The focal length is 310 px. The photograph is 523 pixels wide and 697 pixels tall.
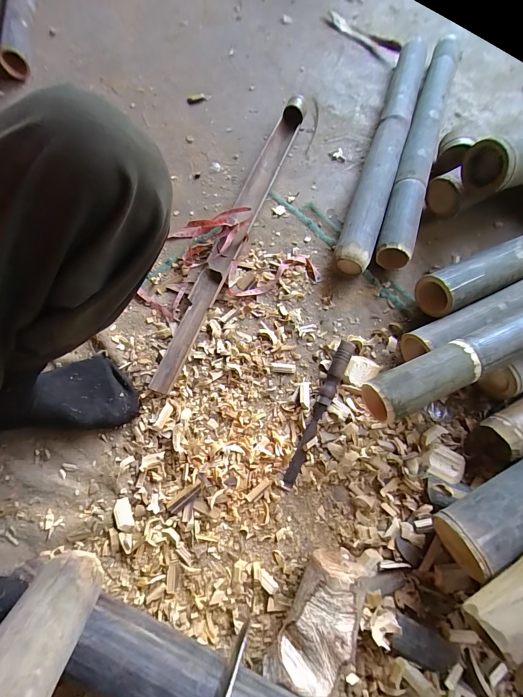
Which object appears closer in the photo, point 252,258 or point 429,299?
point 429,299

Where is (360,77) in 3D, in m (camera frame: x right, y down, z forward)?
(0.244, -0.666, 0.761)

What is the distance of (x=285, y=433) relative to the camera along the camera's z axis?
480 mm

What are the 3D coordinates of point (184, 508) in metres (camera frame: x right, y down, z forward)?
(-0.109, 0.227, 0.439)

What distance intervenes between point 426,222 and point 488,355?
0.341 m

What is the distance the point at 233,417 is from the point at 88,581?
256 millimetres

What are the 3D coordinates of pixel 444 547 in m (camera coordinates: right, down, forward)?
(0.248, 0.269, 0.420)

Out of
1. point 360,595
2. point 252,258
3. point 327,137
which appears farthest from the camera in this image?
point 327,137

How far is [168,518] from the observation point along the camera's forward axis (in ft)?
1.431

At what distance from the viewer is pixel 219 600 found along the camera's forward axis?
409mm

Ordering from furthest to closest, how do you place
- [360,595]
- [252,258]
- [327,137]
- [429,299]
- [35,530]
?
[327,137] > [252,258] > [429,299] > [35,530] > [360,595]

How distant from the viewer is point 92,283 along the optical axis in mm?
239

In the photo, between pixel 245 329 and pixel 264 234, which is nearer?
pixel 245 329

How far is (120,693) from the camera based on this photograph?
12.06 inches

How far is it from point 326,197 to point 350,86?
0.378 metres

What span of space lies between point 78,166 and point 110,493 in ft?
1.400

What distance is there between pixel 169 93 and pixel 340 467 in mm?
874

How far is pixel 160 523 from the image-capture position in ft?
1.426

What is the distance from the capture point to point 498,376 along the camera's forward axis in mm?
455

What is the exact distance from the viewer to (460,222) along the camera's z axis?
0.625 meters

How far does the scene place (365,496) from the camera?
450 millimetres

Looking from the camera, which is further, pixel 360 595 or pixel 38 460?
pixel 38 460

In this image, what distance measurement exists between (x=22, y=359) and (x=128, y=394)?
0.593ft
